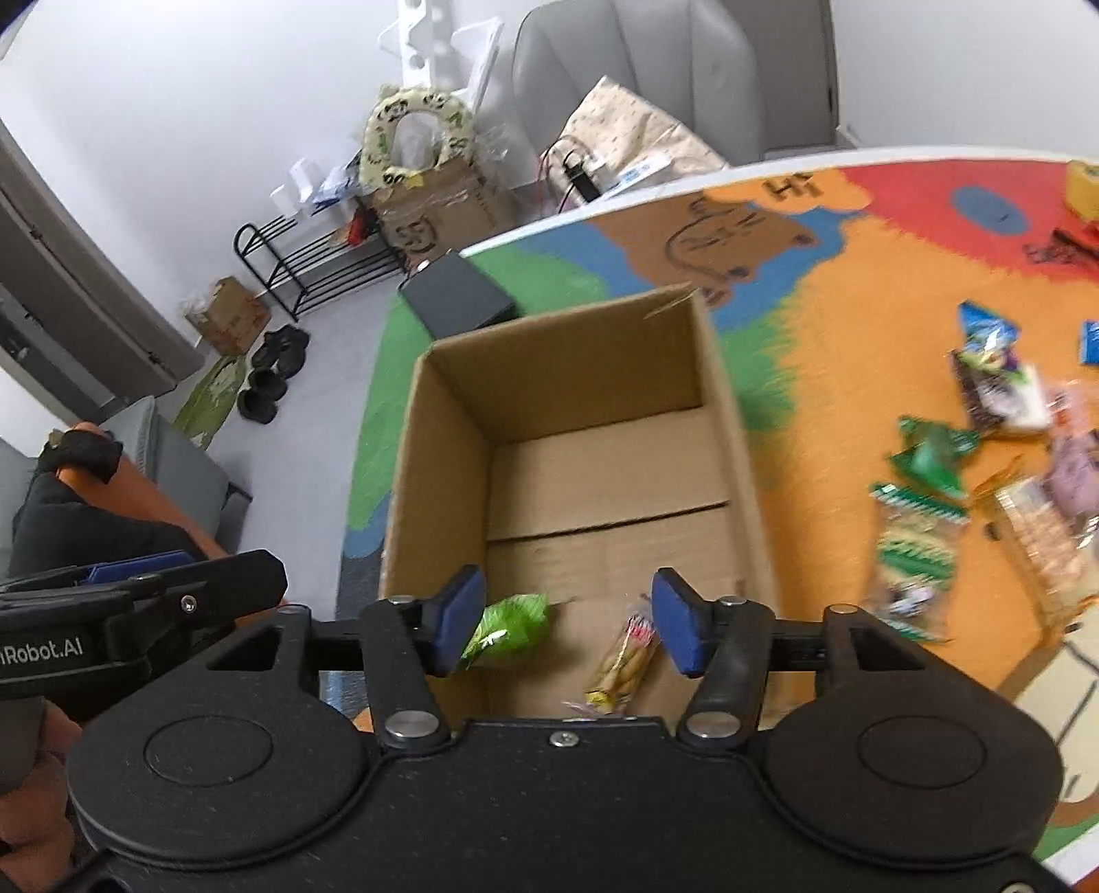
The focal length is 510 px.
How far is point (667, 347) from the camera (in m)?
0.278
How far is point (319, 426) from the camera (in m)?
1.617
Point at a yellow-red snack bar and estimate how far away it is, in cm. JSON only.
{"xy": [622, 663], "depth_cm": 24.4}
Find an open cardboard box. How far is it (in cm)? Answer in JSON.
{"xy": [447, 454], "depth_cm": 28.5}
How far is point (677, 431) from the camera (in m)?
0.317
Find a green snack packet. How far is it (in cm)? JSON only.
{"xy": [509, 629], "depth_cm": 24.9}
